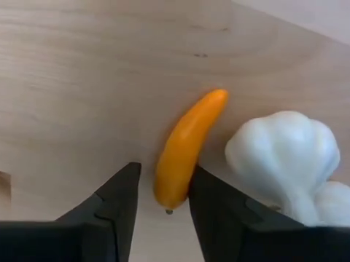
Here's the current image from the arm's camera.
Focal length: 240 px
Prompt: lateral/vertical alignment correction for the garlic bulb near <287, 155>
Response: right by 3.6 cm; up by 2.2 cm

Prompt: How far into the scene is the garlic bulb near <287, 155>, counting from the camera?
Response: 7.6 cm

